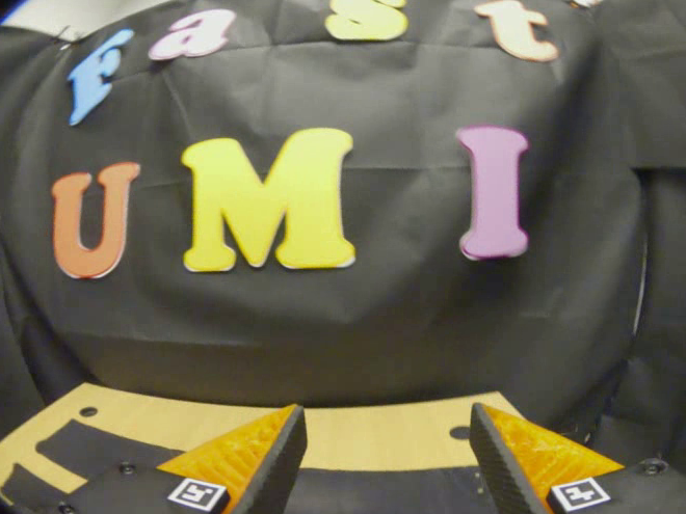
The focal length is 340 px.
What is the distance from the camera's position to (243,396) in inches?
26.40

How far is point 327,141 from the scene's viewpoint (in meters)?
0.65

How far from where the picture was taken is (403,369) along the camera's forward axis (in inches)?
26.60

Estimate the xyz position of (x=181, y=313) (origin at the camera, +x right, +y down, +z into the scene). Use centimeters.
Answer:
(-36.4, 13.4, 67.1)

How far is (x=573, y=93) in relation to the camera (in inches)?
25.55

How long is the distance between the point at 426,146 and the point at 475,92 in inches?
8.67

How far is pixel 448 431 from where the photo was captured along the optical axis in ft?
1.72

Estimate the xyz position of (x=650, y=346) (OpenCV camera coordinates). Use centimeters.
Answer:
(84.6, 27.6, 59.8)

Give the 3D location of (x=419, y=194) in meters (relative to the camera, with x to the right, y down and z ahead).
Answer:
(0.155, -0.147, 0.662)

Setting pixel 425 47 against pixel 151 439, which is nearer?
pixel 151 439

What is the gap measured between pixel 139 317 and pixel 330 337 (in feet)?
1.50

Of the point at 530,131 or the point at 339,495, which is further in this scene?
the point at 530,131

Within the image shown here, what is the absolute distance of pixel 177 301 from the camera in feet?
2.20

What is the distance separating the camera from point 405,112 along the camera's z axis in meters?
0.66

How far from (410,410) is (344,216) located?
47.5cm

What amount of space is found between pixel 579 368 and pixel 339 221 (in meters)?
0.76

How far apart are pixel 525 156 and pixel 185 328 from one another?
890 mm

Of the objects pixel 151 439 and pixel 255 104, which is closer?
pixel 151 439

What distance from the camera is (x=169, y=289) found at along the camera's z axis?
2.201ft

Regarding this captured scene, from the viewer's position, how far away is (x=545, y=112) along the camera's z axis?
2.127 ft

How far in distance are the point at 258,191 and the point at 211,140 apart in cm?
18.4
